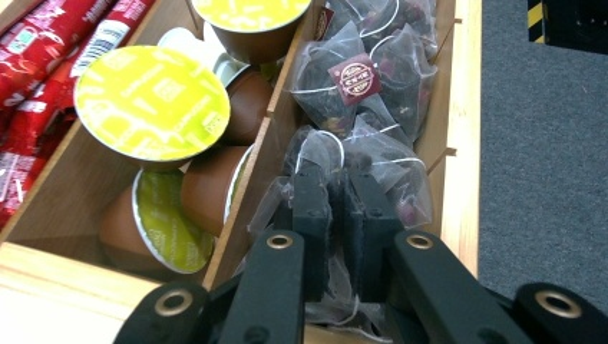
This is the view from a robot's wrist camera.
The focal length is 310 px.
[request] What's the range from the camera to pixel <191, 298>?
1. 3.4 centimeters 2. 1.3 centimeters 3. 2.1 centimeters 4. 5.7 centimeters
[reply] 4
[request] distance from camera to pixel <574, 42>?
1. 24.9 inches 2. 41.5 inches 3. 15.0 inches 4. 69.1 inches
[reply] 2
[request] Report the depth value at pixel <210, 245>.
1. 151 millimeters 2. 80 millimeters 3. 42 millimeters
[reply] 1
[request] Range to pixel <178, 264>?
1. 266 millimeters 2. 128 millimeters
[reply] 2
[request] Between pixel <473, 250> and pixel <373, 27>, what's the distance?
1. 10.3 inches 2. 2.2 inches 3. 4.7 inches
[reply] 3
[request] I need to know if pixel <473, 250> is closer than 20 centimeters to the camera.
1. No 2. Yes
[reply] 2
